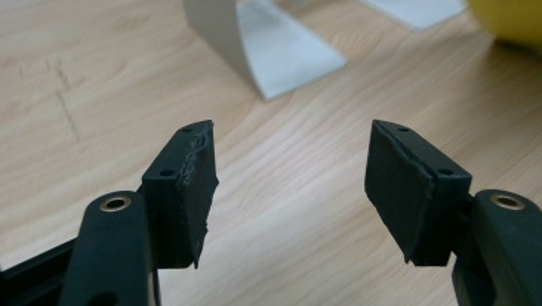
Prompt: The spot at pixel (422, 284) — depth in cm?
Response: 15 cm

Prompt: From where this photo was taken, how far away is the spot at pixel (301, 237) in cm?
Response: 17 cm

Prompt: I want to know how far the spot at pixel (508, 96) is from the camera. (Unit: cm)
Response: 24 cm

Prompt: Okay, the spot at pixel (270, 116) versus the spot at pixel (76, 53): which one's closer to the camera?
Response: The spot at pixel (270, 116)

